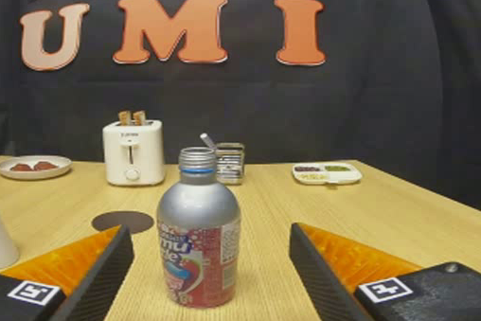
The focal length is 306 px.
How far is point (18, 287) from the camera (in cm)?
6.7
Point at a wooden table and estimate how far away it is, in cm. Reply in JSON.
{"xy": [422, 214], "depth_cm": 39.8}
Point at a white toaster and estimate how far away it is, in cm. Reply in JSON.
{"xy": [134, 153], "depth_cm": 66.3}
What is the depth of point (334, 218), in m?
0.451
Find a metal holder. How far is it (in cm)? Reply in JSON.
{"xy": [230, 161], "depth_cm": 71.4}
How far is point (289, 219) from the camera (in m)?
0.466
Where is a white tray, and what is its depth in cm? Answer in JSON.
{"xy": [327, 173], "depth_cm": 67.9}
